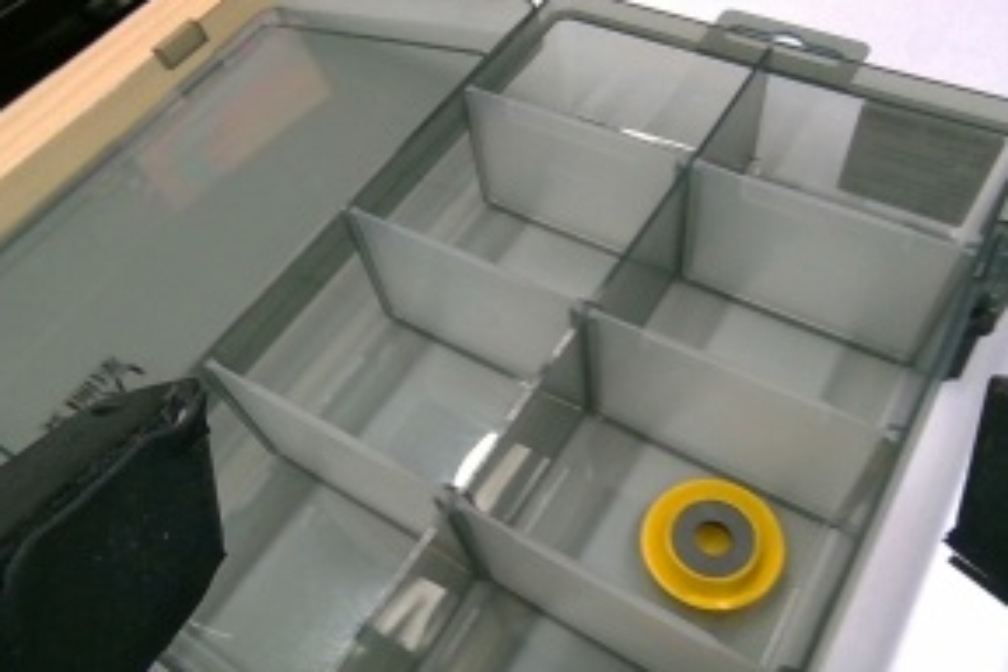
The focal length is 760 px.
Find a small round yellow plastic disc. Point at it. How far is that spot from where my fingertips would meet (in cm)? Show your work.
Where the fingertips would meet: pixel (603, 415), depth ≈ 11.2 cm
Small round yellow plastic disc: pixel (712, 547), depth ≈ 16.5 cm
Ahead = object depth - fingertip depth = 16.5 - 11.2 = 5.3 cm
Right of the fingertips ≈ 2.9 cm
Down from the fingertips ≈ 3.0 cm
Distance = √(ahead² + right² + down²) = √(5.3² + 2.9² + 3.0²) = 6.7 cm
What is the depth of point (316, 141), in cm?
25.5
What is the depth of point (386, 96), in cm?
26.4
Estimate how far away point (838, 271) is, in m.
0.177
